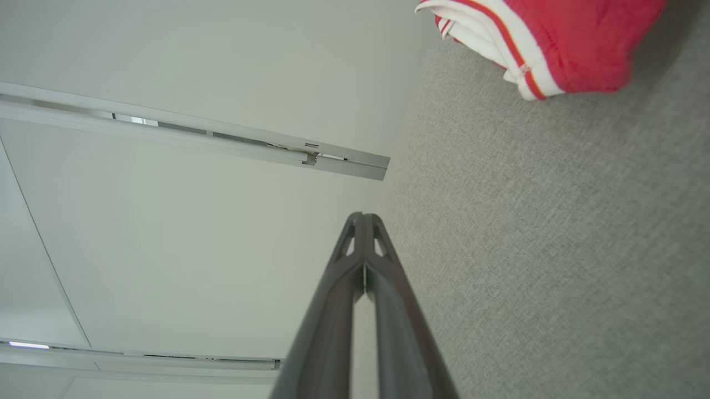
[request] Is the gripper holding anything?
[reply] No, it's empty.
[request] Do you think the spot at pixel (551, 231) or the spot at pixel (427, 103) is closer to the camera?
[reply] The spot at pixel (551, 231).
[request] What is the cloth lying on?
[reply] It is lying on a plain grey, finely textured surface.
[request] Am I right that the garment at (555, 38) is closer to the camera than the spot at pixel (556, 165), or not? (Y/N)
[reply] Y.
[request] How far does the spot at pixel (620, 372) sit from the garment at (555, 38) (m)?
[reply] 0.140 m.
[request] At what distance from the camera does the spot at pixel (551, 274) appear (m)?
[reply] 0.141 m.
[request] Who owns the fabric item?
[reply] The photo can't show who owns it.
